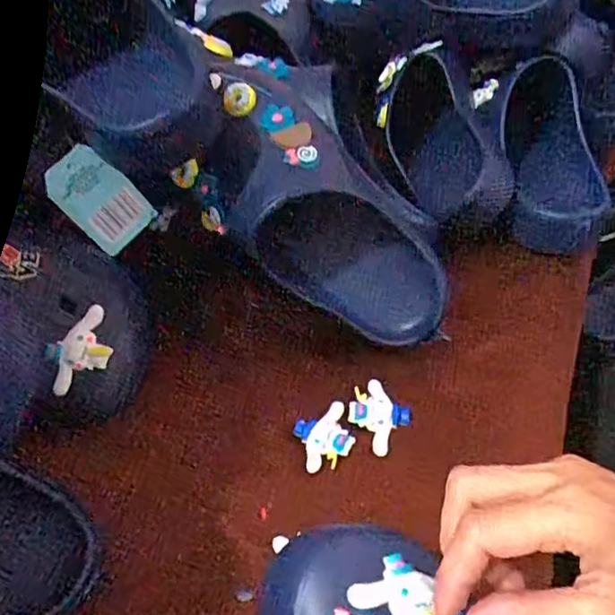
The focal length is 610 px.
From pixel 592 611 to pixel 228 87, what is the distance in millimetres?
390

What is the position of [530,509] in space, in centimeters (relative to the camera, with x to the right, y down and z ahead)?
(8.9, 8.1, 24.5)

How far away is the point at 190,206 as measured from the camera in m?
0.451

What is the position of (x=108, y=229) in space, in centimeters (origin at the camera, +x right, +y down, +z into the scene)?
(-14.9, -5.9, 45.8)

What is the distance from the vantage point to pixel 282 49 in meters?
0.631

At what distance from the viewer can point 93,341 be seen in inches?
16.61

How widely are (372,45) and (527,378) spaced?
17.85 inches

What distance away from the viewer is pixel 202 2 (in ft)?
2.105

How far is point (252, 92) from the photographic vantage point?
44.3 cm

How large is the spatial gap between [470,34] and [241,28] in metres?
0.239

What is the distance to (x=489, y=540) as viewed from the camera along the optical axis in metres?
0.246

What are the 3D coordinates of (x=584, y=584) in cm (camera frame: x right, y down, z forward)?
(11.5, 11.5, 25.4)

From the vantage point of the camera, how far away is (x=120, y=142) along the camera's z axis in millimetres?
438

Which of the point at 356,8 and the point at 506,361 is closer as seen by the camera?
the point at 506,361

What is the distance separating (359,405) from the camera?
45.0cm

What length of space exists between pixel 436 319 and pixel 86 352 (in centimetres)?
25.9

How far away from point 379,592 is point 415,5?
0.568 meters

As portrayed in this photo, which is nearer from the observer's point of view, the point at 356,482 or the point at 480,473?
the point at 480,473

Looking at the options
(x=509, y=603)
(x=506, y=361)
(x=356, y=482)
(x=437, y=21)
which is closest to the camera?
(x=509, y=603)

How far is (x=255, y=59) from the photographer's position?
20.07 inches

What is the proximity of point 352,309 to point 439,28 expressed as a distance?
34.7 cm

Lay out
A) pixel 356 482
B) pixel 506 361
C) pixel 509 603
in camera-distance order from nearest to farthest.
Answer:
1. pixel 509 603
2. pixel 356 482
3. pixel 506 361

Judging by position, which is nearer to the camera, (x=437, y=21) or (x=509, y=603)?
(x=509, y=603)
